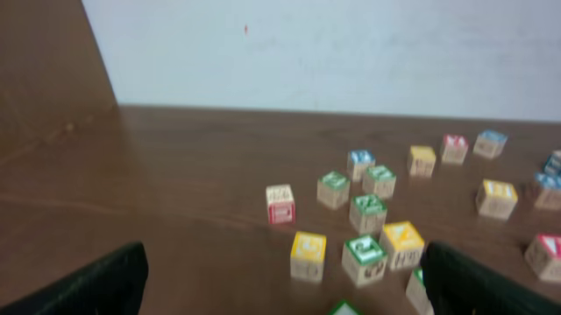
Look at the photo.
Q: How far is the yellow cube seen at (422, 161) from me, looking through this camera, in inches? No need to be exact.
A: 15
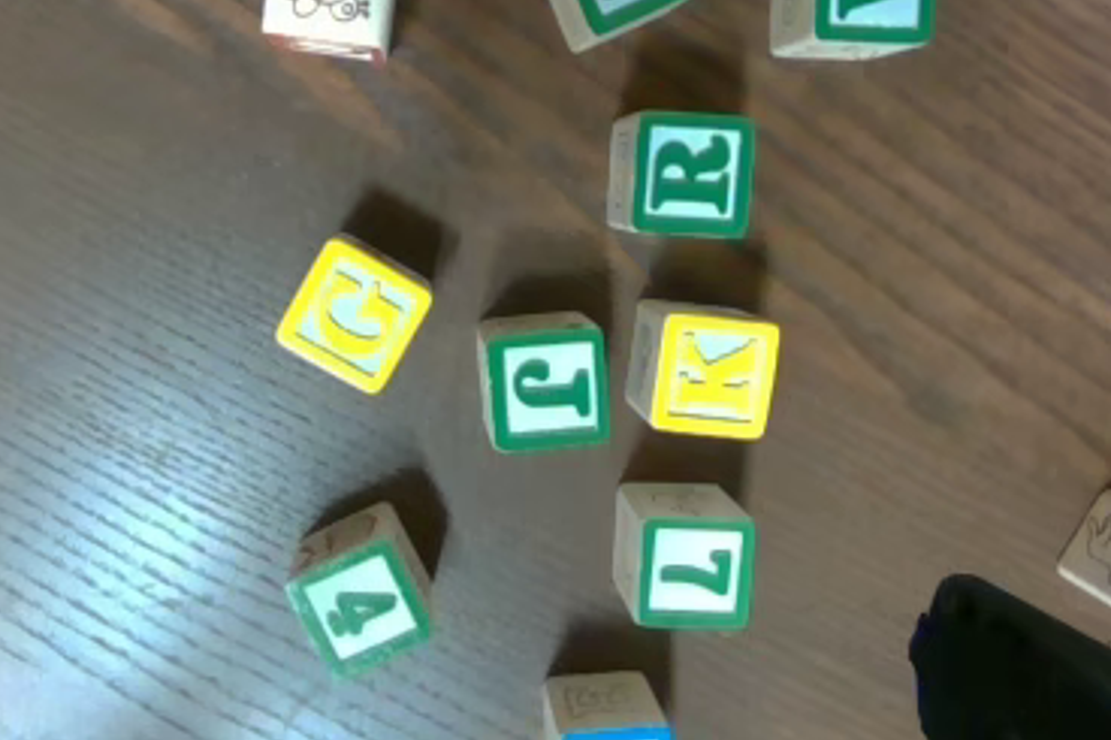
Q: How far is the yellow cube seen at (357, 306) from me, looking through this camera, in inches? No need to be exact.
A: 10
